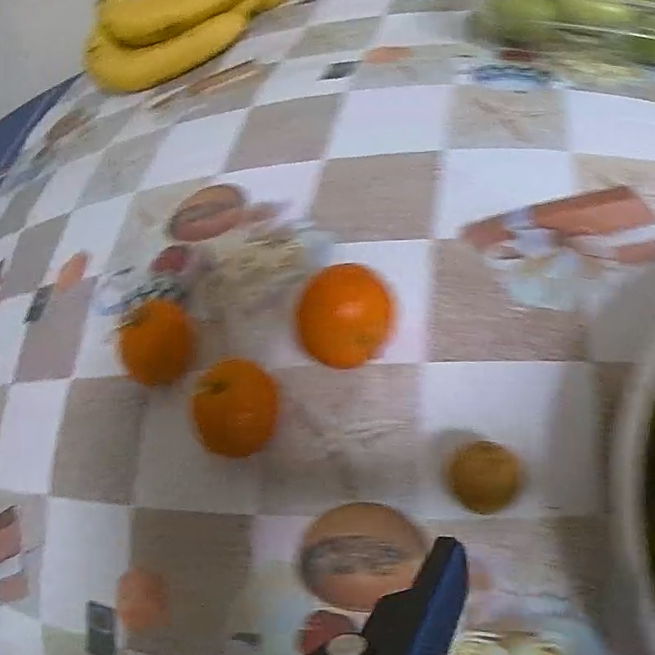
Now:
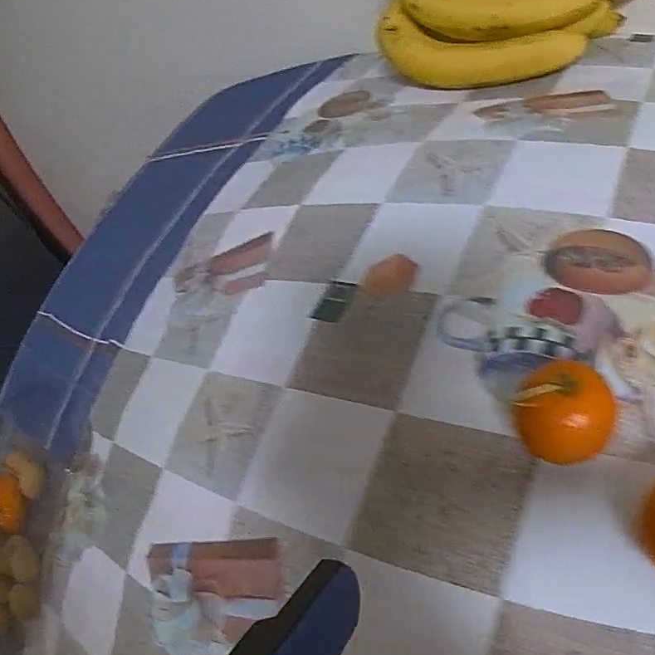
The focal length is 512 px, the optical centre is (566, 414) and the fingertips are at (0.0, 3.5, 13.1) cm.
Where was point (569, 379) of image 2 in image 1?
[142, 314]
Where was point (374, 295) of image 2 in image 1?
[62, 289]
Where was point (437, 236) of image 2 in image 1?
[102, 228]
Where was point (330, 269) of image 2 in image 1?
[37, 278]
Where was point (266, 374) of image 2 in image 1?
[0, 378]
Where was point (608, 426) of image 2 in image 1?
[183, 345]
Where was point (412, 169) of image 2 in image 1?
[96, 175]
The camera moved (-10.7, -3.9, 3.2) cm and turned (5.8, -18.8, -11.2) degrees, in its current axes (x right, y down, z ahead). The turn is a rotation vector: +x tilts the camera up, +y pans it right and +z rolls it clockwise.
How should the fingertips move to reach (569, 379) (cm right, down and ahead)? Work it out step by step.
Same point in image 1: (142, 314)
Lens distortion: too large to triangulate
Depth by eye: about 17.2 cm
Right of the camera = (x - centre x) * depth / focal length = (569 - 566) * 17.2 / 512 = 0.1 cm
Down from the camera = (y - centre y) * depth / focal length = (379 - 414) * 17.2 / 512 = -1.2 cm
Offset = (right, down, depth) - fingertips = (0.1, -1.2, 17.2) - (0.0, 3.5, 13.1) = (0.1, -4.7, 4.1) cm
Between the fingers? no
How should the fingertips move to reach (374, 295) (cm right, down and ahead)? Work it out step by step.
Same point in image 1: (62, 289)
Lens distortion: too large to triangulate
Depth by eye: about 23.7 cm
Right of the camera: about -9.5 cm
Down from the camera: about -5.9 cm
Offset = (right, down, depth) - fingertips = (-9.5, -5.9, 23.7) - (0.0, 3.5, 13.1) = (-9.5, -9.4, 10.6) cm
Between the fingers? no
